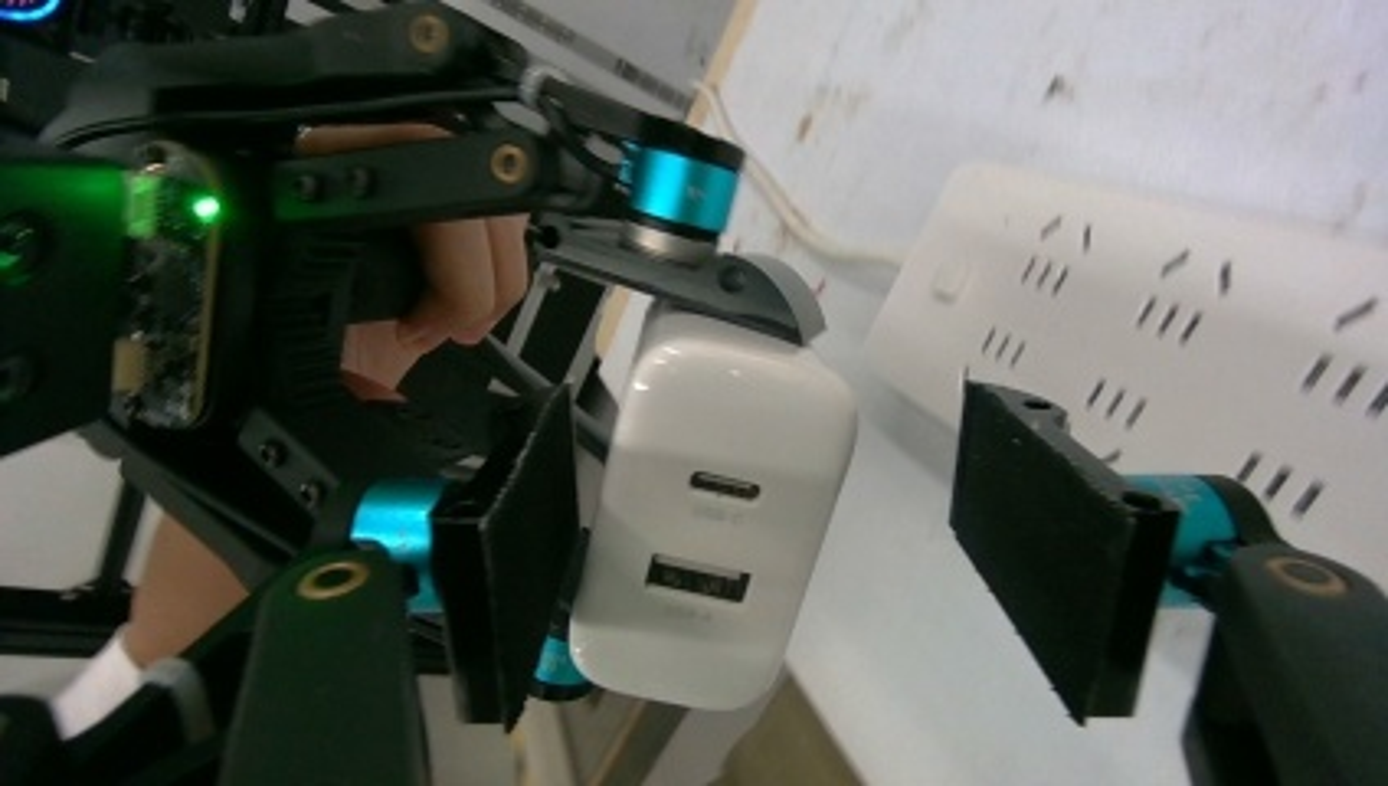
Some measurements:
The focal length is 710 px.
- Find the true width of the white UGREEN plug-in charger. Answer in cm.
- 2.5 centimetres.
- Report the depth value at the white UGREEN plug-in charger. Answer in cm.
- 7.7 centimetres.
